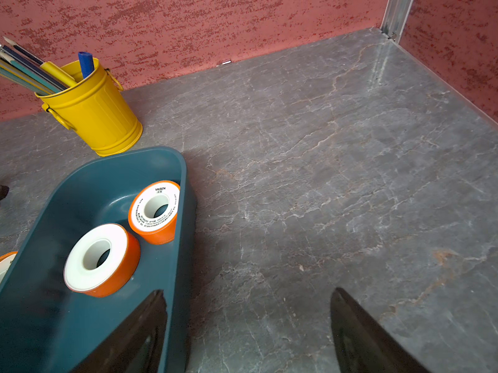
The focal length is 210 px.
The forward distance from the fingertips along the gripper's pointing direction to the orange sealing tape roll at pixel (94, 269) is 93 mm.
The forward distance from the fingertips along the gripper's pointing direction to the yellow pen bucket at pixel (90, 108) is 252 mm.
Pointing the fingers straight at the yellow pen bucket calls for a shift of 226 mm left and 43 mm up.
